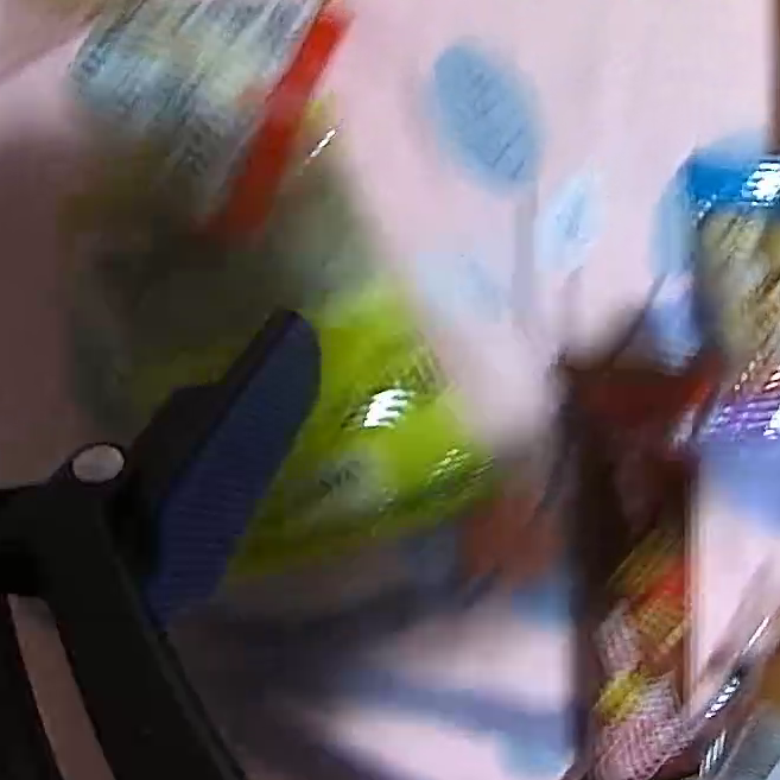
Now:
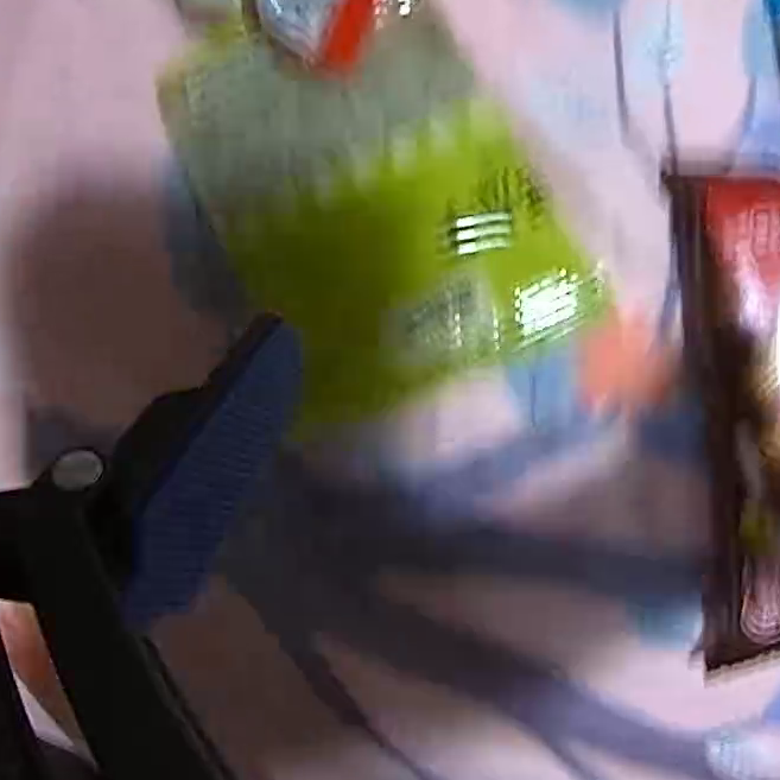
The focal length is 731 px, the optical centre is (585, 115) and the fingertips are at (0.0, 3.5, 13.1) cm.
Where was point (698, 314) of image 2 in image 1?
[581, 499]
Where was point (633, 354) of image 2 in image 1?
[513, 530]
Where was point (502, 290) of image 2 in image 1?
[386, 469]
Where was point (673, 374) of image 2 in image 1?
[553, 549]
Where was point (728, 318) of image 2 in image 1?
[611, 506]
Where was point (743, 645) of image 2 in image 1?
out of view
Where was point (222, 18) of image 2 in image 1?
[129, 154]
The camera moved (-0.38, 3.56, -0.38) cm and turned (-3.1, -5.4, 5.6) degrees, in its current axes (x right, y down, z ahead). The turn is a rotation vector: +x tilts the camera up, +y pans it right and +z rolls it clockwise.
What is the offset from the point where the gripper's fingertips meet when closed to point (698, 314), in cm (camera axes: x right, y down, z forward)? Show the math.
In image 1: (581, 499)
Lens distortion: too large to triangulate
Depth by eye ≈ 16.8 cm
Right of the camera ≈ 2.7 cm
Down from the camera ≈ 4.7 cm
From the fingertips = (right, down, depth) - fingertips = (2.7, 4.7, 16.8) - (0.0, 3.5, 13.1) = (2.7, 1.2, 3.7) cm
Between the fingers? no
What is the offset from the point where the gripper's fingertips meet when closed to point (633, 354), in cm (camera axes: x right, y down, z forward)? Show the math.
In image 1: (513, 530)
Lens distortion: too large to triangulate
Depth by eye ≈ 16.4 cm
Right of the camera ≈ 1.1 cm
Down from the camera ≈ 5.6 cm
From the fingertips = (right, down, depth) - fingertips = (1.1, 5.6, 16.4) - (0.0, 3.5, 13.1) = (1.1, 2.1, 3.3) cm
Between the fingers? no
